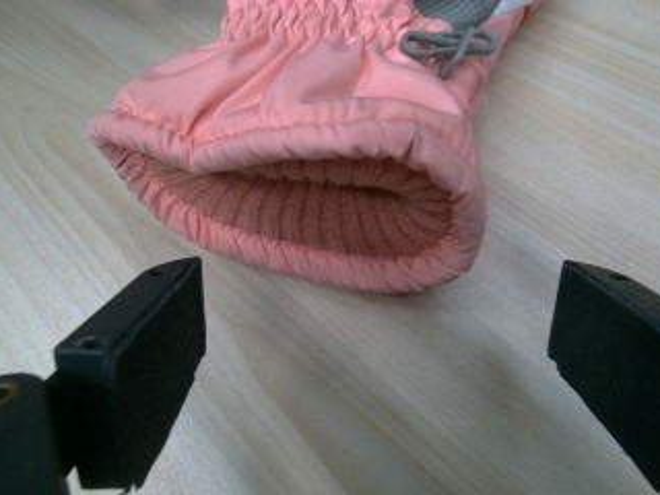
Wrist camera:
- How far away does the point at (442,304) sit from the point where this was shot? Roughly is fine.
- Around 5 in
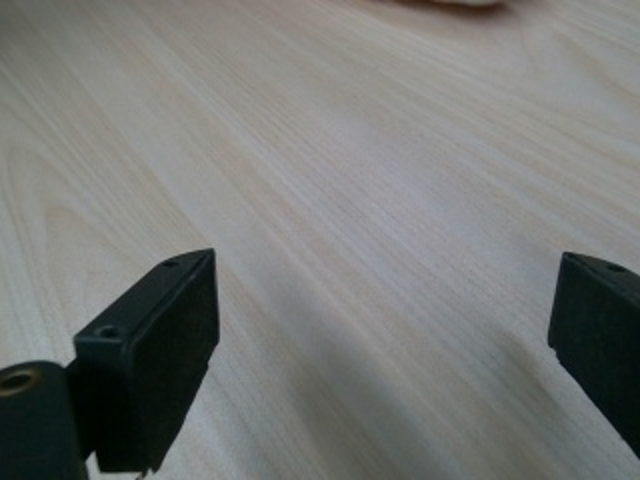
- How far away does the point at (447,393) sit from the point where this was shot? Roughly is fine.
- Around 5 in
